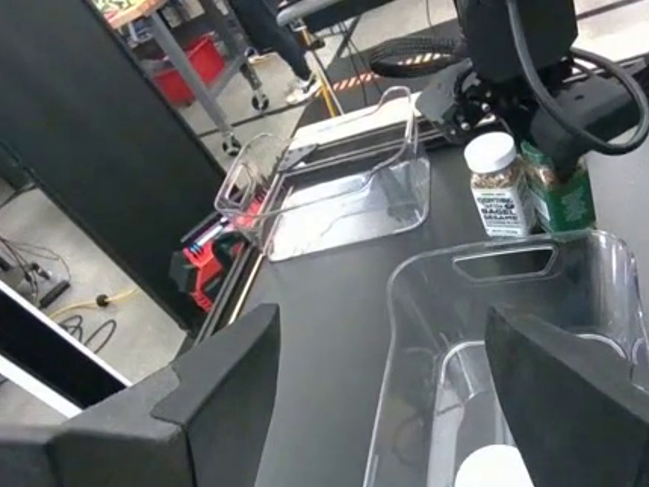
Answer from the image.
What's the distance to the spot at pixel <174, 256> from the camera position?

About 1.88 metres from the camera.

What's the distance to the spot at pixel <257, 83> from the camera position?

About 3.40 metres from the camera.

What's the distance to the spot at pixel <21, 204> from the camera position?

About 4.43 metres from the camera.

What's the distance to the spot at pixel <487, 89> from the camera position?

About 0.35 metres from the camera.

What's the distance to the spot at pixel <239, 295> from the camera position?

About 0.64 metres from the camera.

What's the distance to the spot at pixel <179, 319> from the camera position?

About 1.97 metres from the camera.

